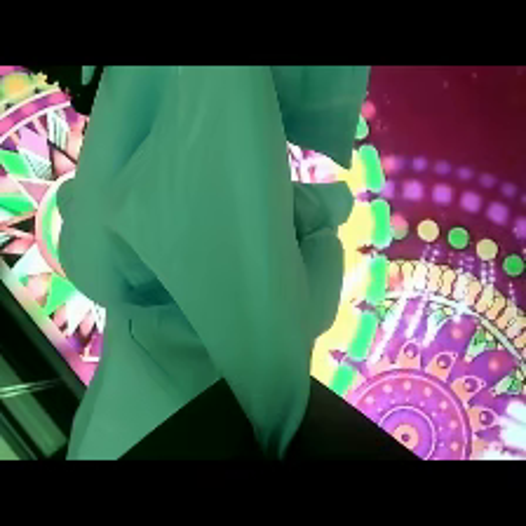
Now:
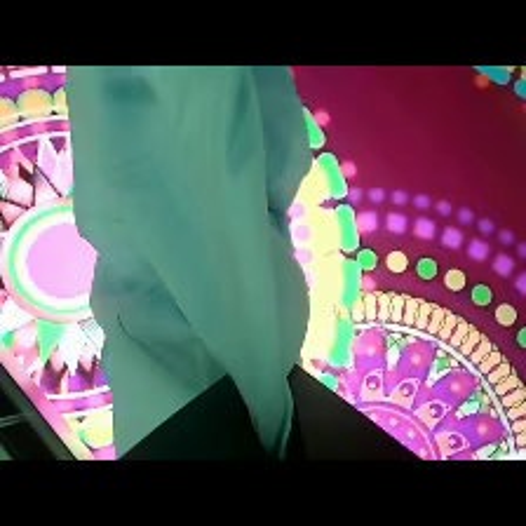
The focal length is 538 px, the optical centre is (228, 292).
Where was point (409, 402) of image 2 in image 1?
[445, 375]
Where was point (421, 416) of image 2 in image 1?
[455, 389]
